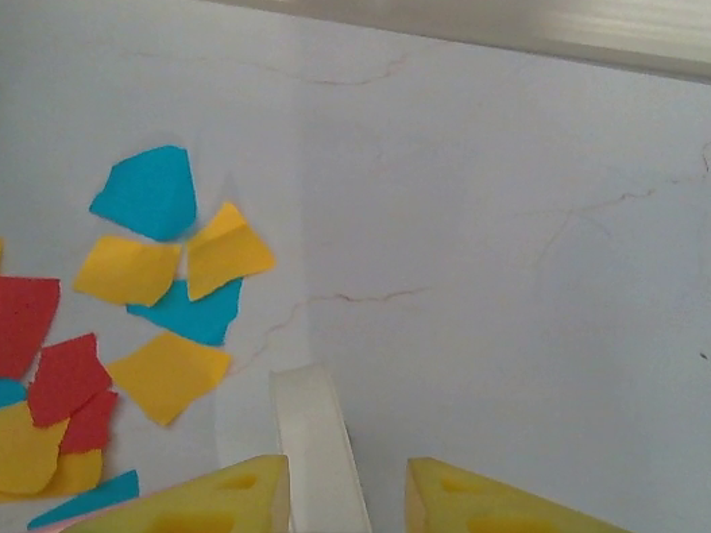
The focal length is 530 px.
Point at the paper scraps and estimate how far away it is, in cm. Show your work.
Pixel: (170, 375)
Edges: (133, 399), (199, 344)
Size in the image = √((199 − 133)² + (399 − 344)²) = 86 px
Real size ≈ 4.2 cm
Distance = focal length × real size ÷ size in the image = 530 × 4.2 ÷ 86 = 25.9 cm
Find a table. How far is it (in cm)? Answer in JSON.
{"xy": [520, 239], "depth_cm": 31.4}
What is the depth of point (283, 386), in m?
0.184
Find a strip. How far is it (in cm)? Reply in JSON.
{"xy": [315, 441], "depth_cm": 16.4}
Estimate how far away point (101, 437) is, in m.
0.255
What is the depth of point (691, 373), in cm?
27.5
